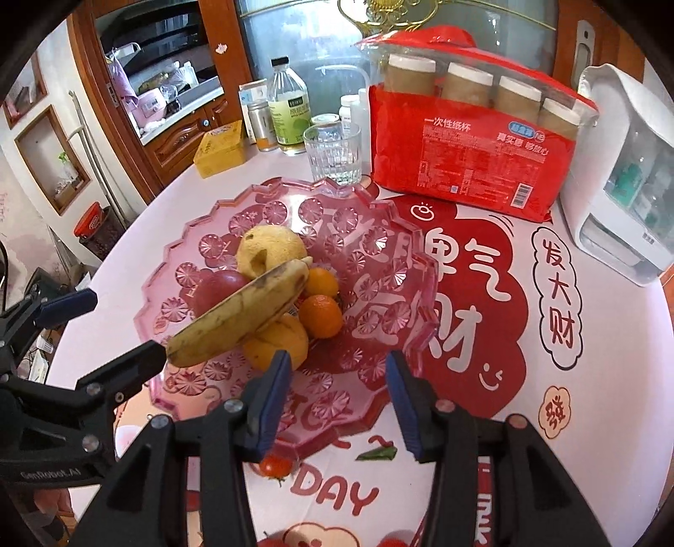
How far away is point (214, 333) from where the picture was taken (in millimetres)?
160

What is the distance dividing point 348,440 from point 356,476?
0.034 meters

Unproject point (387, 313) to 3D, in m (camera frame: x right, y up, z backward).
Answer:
(0.041, -0.020, -0.212)

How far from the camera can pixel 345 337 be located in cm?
23.2

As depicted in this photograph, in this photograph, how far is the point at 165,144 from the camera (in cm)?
94.4

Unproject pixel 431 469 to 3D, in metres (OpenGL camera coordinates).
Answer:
(0.079, -0.152, -0.168)

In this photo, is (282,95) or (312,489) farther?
(282,95)

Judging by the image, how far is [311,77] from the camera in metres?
0.384

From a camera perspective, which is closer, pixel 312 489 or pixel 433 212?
pixel 312 489

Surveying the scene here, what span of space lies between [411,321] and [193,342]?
158mm

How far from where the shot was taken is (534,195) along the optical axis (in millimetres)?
261

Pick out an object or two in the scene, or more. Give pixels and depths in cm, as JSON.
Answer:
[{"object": "yellow pear", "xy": [270, 248], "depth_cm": 22.9}, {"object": "spotted banana", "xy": [240, 320], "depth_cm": 16.3}, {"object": "red apple", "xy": [219, 286], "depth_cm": 20.2}, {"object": "pink plastic fruit bowl", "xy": [379, 253], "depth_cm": 24.2}, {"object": "cherry tomato", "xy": [276, 465], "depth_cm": 16.4}, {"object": "green scrap", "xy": [375, 453], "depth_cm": 18.2}]

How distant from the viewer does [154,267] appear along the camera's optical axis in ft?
1.068

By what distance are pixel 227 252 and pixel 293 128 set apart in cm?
27.9

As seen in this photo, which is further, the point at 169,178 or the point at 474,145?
the point at 169,178

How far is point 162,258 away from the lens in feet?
1.096

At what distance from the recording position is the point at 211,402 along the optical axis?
16.9cm

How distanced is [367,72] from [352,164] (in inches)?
6.76
